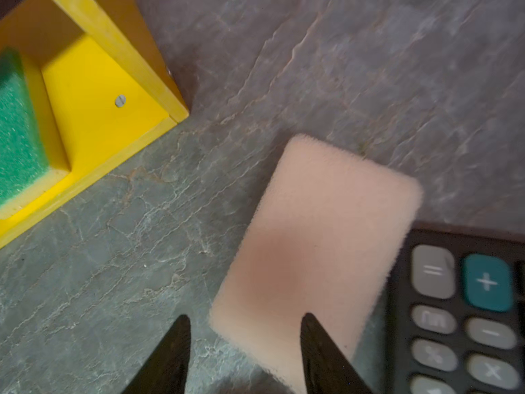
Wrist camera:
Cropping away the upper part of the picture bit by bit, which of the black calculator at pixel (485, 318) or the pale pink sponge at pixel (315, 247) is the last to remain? The black calculator.
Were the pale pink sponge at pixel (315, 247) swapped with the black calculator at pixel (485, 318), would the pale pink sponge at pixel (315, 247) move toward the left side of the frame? No.
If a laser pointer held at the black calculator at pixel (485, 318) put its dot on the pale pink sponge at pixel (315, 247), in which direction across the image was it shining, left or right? Left.
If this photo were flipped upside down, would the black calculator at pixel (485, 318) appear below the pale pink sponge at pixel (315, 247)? No.
